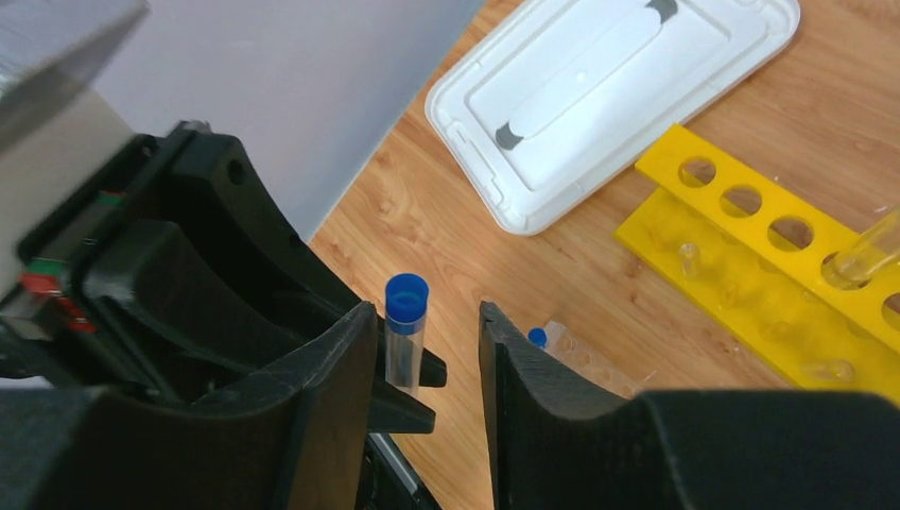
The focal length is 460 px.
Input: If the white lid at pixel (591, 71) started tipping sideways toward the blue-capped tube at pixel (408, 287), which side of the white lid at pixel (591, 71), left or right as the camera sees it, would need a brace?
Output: Left.
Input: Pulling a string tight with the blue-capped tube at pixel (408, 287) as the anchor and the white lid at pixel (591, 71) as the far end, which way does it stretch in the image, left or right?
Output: Right.
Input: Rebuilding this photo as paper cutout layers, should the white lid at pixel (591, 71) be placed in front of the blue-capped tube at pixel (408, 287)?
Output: No.
